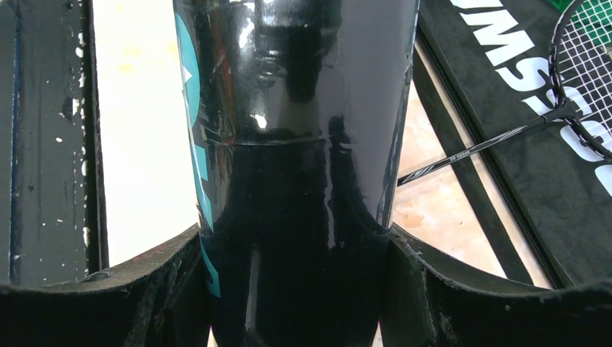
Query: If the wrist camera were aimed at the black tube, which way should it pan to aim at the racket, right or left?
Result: right
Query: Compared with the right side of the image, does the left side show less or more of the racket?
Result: less
